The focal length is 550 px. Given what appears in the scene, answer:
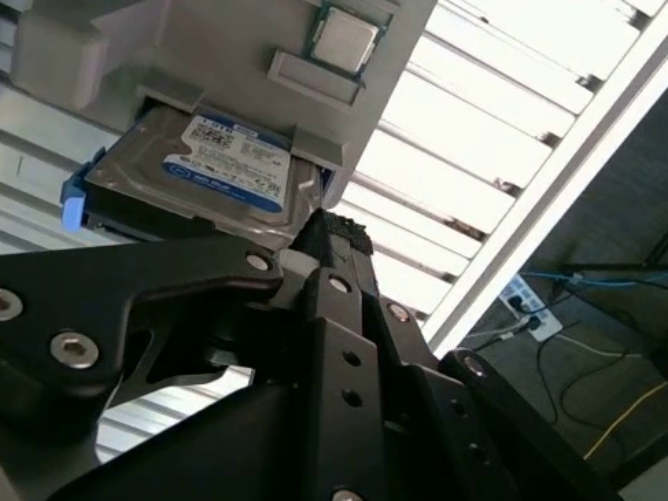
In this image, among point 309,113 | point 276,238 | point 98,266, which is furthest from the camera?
point 309,113

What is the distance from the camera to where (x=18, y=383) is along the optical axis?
63 mm

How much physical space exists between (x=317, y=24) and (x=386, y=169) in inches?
4.16

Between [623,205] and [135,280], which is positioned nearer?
[135,280]

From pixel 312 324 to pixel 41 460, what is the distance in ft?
0.16

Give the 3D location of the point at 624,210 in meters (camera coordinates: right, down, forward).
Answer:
(0.674, -0.091, 1.309)

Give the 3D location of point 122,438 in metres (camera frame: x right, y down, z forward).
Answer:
(-0.204, 0.182, 0.504)

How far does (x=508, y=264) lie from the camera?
414 millimetres

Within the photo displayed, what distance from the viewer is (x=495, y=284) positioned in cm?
42.2

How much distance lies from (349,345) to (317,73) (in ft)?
0.86

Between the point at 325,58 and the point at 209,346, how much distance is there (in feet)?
0.85

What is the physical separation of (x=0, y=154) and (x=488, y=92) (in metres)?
0.33

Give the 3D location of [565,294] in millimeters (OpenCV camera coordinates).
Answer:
(573, 110, 1382)

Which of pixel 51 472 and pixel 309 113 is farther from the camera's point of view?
pixel 309 113

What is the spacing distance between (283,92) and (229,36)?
4.5cm

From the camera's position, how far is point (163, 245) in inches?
3.98

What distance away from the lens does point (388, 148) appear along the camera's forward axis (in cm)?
37.0

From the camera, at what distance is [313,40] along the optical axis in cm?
32.4

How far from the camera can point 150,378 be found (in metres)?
0.10

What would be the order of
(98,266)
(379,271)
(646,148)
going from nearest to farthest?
(98,266) → (379,271) → (646,148)

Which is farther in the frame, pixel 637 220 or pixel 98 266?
pixel 637 220

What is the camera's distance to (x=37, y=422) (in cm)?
6.5

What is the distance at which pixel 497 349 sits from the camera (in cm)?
150.6
